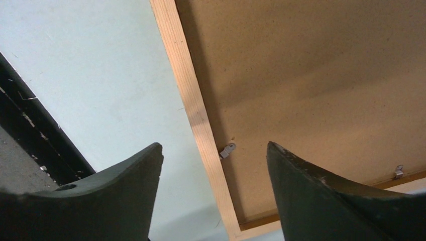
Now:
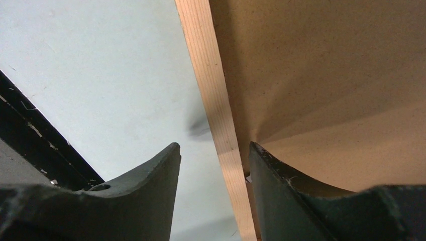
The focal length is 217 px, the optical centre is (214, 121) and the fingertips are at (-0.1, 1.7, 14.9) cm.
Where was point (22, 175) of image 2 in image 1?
[14, 161]
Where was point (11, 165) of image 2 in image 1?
[4, 151]
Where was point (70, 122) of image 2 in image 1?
[61, 106]
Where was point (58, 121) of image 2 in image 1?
[51, 104]
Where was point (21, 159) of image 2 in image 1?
[14, 144]
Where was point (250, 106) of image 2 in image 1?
[215, 82]
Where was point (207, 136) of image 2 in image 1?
[182, 116]
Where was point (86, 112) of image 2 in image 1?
[76, 95]
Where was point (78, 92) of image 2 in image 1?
[69, 76]
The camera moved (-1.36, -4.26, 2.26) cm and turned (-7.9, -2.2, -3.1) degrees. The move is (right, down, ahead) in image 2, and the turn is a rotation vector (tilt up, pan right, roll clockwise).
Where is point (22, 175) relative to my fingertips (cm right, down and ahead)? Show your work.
Same point in image 1: (14, 161)
Lens distortion: small
Without the rotation = (14, 161) rotated by (7.9, 2.2, 3.1) degrees = (30, 120)
Parallax in y = 120 - 175 = -55 px
Pixels from centre = 120 - 121 = -1 px
Depth = (focal length * move down - pixels from centre * move ahead) / parallax = (217 * (-4.26) - (-1) * 2.26) / (-55) = (-924.42 - (-2.26)) / (-55) = -922.16 / (-55) = 16.8 cm
Right of the camera ≈ -15.1 cm
Down from the camera ≈ 4.2 cm
From the fingertips = (right, down, depth) - fingertips = (-15.1, 4.2, 16.8) - (-0.1, 1.7, 14.9) = (-15.0, 2.5, 1.9) cm
Would closing now pinch that exact spot? no
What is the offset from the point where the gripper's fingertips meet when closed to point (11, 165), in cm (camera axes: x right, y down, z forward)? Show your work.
Same point in image 1: (4, 151)
Lens distortion: small
Without the rotation = (4, 151) rotated by (7.9, 2.2, 3.1) degrees = (20, 110)
Parallax in y = 110 - 165 = -55 px
Pixels from centre = 110 - 121 = -11 px
Depth = (focal length * move down - pixels from centre * move ahead) / parallax = (217 * (-4.26) - (-11) * 2.26) / (-55) = (-924.42 - (-24.86)) / (-55) = -899.56 / (-55) = 16.4 cm
Right of the camera ≈ -15.6 cm
Down from the camera ≈ 3.4 cm
From the fingertips = (right, down, depth) - fingertips = (-15.6, 3.4, 16.4) - (-0.1, 1.7, 14.9) = (-15.5, 1.7, 1.5) cm
Would closing now pinch that exact spot? no
